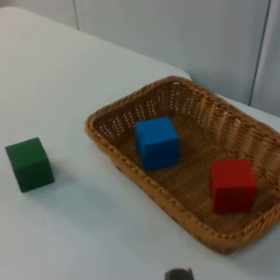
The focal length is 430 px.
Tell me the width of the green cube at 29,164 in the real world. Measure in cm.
About 4.8 centimeters across.
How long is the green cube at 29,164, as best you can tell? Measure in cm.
My estimate is 6.8 centimeters.
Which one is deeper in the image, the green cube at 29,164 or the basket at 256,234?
The green cube is farther.
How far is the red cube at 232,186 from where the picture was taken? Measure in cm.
It's roughly 52.1 centimeters from the lens.
